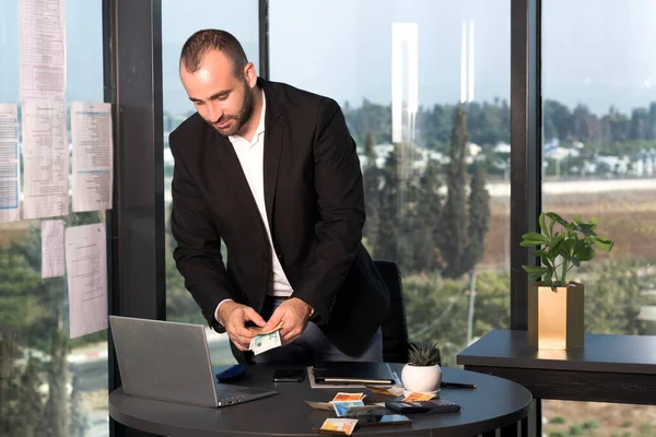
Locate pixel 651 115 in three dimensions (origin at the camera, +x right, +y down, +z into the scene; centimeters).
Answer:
(130, -41, 413)

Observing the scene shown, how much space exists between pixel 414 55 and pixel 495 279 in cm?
104

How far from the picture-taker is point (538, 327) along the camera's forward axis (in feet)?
11.5

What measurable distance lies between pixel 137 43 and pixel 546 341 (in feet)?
5.88

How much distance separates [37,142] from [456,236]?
1.90 m

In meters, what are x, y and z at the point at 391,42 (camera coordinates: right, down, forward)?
(0.28, -0.78, 4.55)

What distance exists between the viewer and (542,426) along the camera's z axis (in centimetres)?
431

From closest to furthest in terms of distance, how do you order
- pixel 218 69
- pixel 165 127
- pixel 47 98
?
pixel 218 69
pixel 47 98
pixel 165 127

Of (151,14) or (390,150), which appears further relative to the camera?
(390,150)

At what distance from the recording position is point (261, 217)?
3059 millimetres

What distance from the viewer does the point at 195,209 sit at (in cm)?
309

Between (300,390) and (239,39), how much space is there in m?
2.39

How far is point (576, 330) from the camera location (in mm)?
3486

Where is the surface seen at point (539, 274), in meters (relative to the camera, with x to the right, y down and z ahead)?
(0.75, 0.20, 3.64)

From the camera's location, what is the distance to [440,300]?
4512mm

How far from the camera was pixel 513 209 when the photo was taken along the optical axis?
4160 millimetres

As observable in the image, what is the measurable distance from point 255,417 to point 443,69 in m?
2.50

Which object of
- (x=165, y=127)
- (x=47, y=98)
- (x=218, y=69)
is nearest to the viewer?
(x=218, y=69)

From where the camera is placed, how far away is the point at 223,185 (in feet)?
10.0

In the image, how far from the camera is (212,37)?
2891 mm

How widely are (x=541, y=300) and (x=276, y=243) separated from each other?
1000 millimetres

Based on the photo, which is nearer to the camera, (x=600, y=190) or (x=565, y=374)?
(x=565, y=374)

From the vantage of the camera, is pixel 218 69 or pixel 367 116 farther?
pixel 367 116
